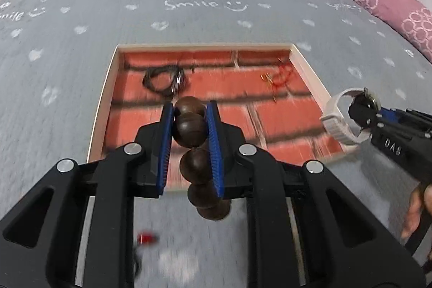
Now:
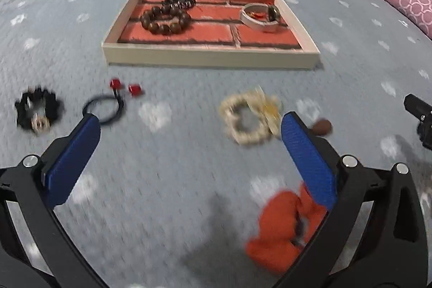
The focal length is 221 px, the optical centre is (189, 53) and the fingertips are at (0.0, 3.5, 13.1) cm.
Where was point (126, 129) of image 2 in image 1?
[147, 286]
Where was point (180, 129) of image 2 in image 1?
[213, 279]
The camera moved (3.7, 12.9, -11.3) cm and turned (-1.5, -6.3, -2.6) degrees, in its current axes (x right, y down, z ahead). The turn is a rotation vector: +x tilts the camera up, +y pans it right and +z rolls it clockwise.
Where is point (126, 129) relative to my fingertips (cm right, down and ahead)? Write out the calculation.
In image 1: (147, 286)
Lens distortion: too large to triangulate
Estimated depth ≈ 23.7 cm
Right of the camera ≈ -7.3 cm
Down from the camera ≈ 8.7 cm
From the fingertips = (right, down, depth) - fingertips = (-7.3, 8.7, 23.7) - (0.0, 3.5, 13.1) = (-7.3, 5.2, 10.6) cm
Is that point where the fingertips would close? no
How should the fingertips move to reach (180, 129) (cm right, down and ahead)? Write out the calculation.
In image 1: (213, 279)
Lens distortion: too large to triangulate
Estimated depth ≈ 24.0 cm
Right of the camera ≈ -1.0 cm
Down from the camera ≈ 8.6 cm
From the fingertips = (right, down, depth) - fingertips = (-1.0, 8.6, 24.0) - (0.0, 3.5, 13.1) = (-1.0, 5.1, 10.9) cm
Is that point where the fingertips would close? no
